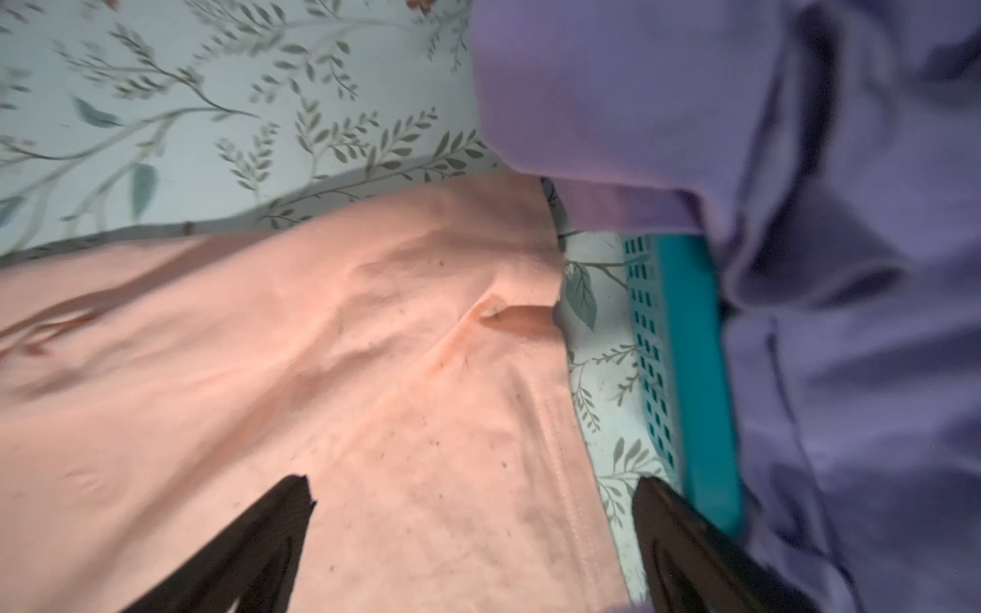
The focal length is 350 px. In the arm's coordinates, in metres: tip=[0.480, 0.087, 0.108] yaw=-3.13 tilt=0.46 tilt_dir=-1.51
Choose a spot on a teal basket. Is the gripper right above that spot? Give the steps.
Teal basket: pixel (690, 345)
Going straight down, the gripper lands at: (473, 396)
Offset right in the image ≈ 0.052 m
Offset up in the image ≈ 0.040 m
Image right, in the arm's axes = (cos(yaw), sin(yaw)) = (cos(-3.13), sin(-3.13)) = (-1.000, -0.012)
Image up, in the arm's axes = (-sin(yaw), cos(yaw)) = (0.012, -1.000)
Move = offset right × image right + offset up × image up = 0.052 × (-1.000, -0.012) + 0.040 × (0.012, -1.000) = (-0.052, -0.041) m
New position = tip + move = (0.480, 0.087) + (-0.052, -0.041) = (0.428, 0.046) m
Length of the move = √((-0.052)² + (-0.041)²) = 0.066 m
Lined up (within 0.02 m)? 0.066 ≥ 0.02, so no
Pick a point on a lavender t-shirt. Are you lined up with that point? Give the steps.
Lavender t-shirt: pixel (796, 159)
Going straight down, the gripper lands at: (473, 396)
Offset right in the image ≈ 0.067 m
Offset up in the image ≈ 0.077 m
Image right, in the arm's axes = (cos(yaw), sin(yaw)) = (cos(-3.13), sin(-3.13)) = (-1.000, -0.012)
Image up, in the arm's axes = (-sin(yaw), cos(yaw)) = (0.012, -1.000)
Move = offset right × image right + offset up × image up = 0.067 × (-1.000, -0.012) + 0.077 × (0.012, -1.000) = (-0.066, -0.078) m
New position = tip + move = (0.480, 0.087) + (-0.066, -0.078) = (0.414, 0.009) m
Length of the move = √((-0.066)² + (-0.078)²) = 0.102 m
Lined up (within 0.02 m)? 0.102 ≥ 0.02, so no
